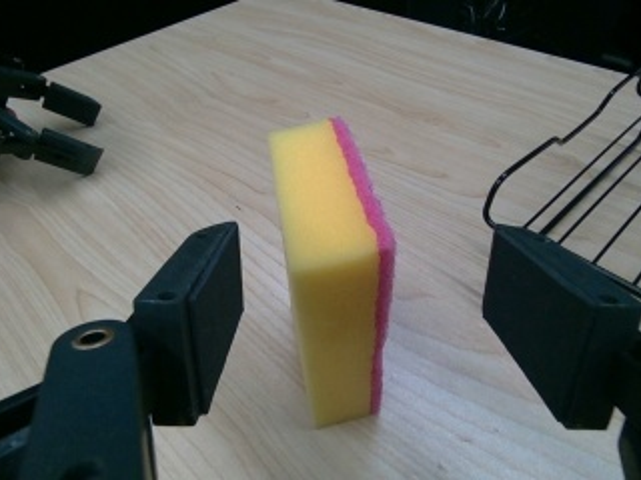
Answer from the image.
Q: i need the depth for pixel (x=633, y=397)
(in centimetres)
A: 6.6 centimetres.
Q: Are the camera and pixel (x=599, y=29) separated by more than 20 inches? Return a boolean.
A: True
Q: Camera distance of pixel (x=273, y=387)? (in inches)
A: 8.1 inches.
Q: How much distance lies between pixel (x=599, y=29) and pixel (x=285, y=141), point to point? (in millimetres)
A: 1567 millimetres.
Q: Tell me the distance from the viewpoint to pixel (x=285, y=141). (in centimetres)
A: 15.4 centimetres.
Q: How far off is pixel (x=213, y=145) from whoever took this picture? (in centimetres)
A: 35.3 centimetres.
